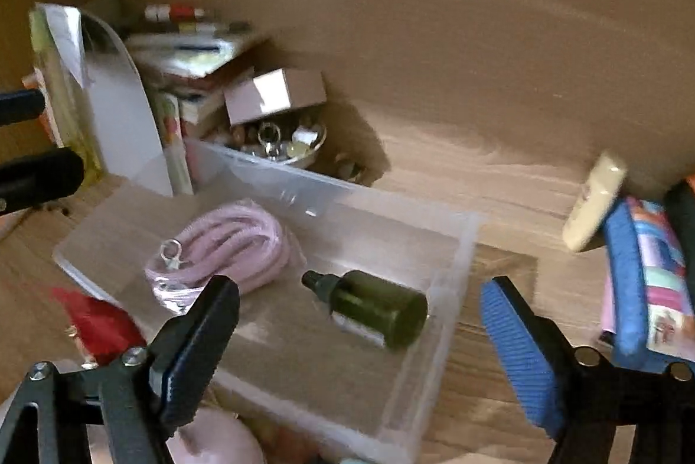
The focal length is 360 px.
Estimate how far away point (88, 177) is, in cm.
35.3
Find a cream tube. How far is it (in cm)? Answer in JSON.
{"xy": [595, 203], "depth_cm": 27.3}
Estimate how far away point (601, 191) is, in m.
0.27
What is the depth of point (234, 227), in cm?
28.8
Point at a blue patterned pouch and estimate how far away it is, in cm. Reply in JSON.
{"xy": [654, 292], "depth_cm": 19.3}
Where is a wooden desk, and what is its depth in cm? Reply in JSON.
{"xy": [512, 174], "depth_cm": 34.5}
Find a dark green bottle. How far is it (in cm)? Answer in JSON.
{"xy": [374, 307], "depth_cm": 20.5}
